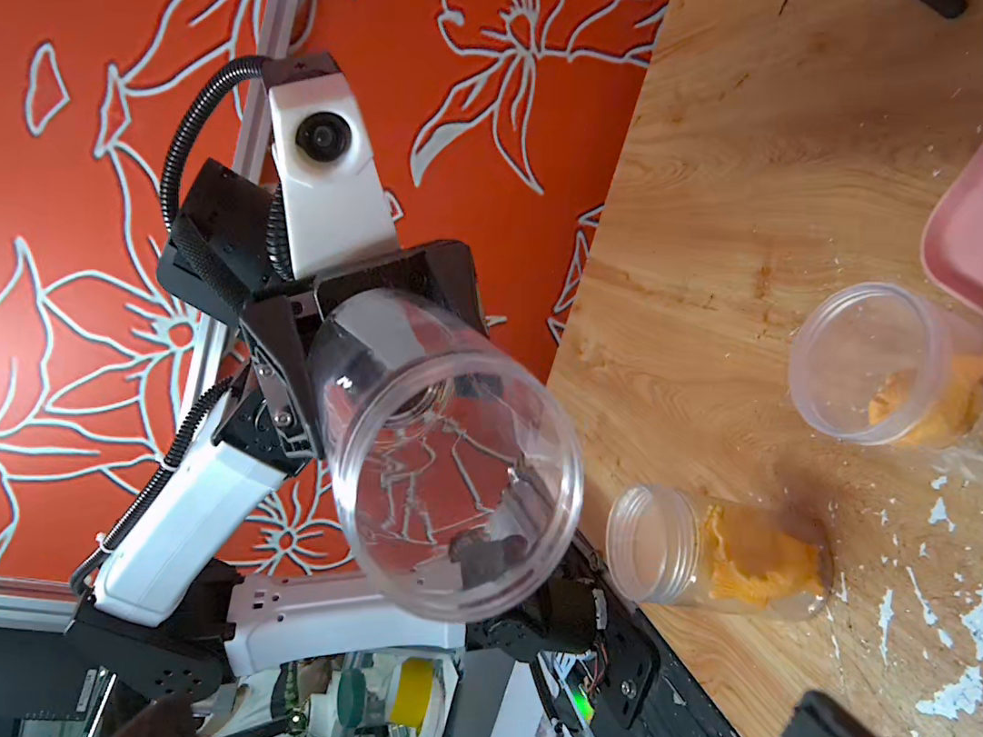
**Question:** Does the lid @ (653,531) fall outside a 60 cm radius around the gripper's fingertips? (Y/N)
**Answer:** N

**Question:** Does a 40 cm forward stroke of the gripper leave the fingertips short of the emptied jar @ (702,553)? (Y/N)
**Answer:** N

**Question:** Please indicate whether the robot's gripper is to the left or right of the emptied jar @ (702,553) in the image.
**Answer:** left

